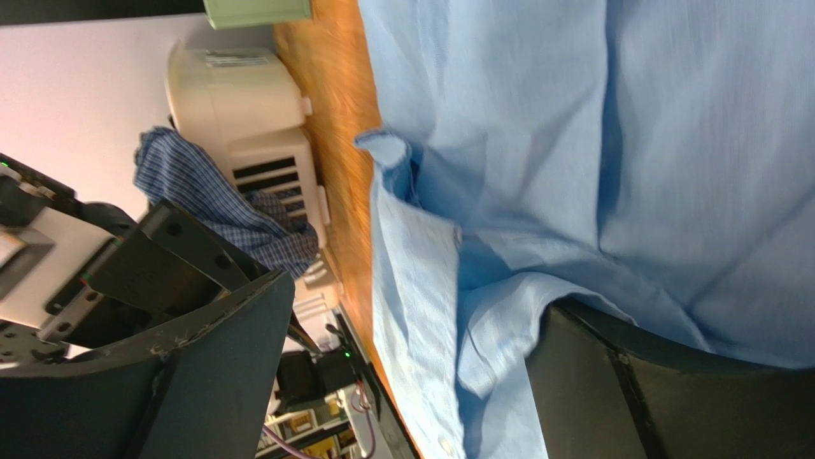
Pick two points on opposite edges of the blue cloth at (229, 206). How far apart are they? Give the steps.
Actual span ≈ 21.9 cm
Edges: (136, 151), (315, 256)
Span in the image = √((315 − 136)² + (256 − 151)²) = 208 px
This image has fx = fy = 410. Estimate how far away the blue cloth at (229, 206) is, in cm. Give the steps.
Distance from the camera = focal length × actual span / span in the image = 410 × 21.9 / 208 = 43.2 cm
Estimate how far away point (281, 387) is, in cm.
60.5
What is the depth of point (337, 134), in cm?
42.7
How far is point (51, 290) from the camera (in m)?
0.218
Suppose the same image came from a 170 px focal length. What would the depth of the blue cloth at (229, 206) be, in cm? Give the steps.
Distance from the camera = focal length × actual span / span in the image = 170 × 21.9 / 208 = 17.9 cm
